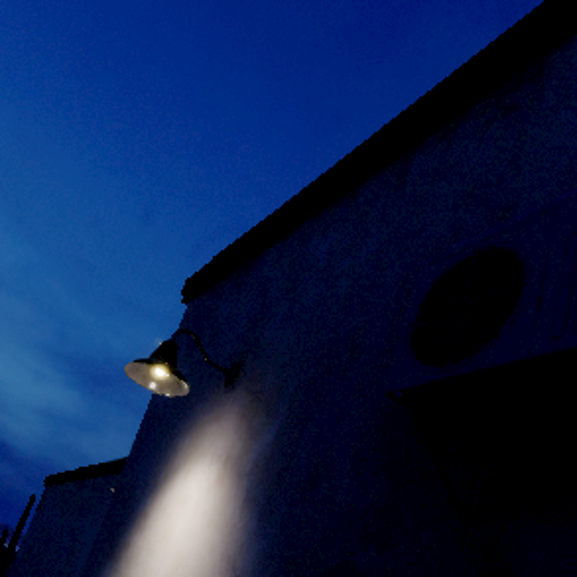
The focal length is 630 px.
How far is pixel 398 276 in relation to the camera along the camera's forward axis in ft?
11.1

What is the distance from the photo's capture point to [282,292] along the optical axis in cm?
448

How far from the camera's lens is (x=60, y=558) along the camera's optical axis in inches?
428

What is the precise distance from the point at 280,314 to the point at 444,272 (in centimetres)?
210

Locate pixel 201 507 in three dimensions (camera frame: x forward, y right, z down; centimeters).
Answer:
(373, -53, 135)

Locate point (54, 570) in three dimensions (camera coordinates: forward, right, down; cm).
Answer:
(1079, -443, 535)

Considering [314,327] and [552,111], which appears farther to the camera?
[314,327]

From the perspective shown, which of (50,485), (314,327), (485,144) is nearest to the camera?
(485,144)

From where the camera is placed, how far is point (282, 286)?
14.9 ft

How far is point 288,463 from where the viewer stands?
3219 mm

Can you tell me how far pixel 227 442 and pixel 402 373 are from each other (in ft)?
6.67

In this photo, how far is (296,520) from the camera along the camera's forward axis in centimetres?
289

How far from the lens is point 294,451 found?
324 centimetres

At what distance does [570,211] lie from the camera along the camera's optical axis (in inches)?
78.3

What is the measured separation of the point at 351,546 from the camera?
8.23 feet

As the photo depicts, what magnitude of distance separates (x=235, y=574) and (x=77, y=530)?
9133mm

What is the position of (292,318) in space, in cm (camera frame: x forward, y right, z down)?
(413, 1, 21)

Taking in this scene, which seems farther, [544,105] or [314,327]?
[314,327]

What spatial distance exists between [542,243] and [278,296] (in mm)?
2618

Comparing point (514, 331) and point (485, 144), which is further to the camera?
point (485, 144)

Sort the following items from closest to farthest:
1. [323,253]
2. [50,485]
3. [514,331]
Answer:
1. [514,331]
2. [323,253]
3. [50,485]

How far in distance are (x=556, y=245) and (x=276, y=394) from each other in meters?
2.08

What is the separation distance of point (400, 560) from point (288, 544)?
28.4 inches
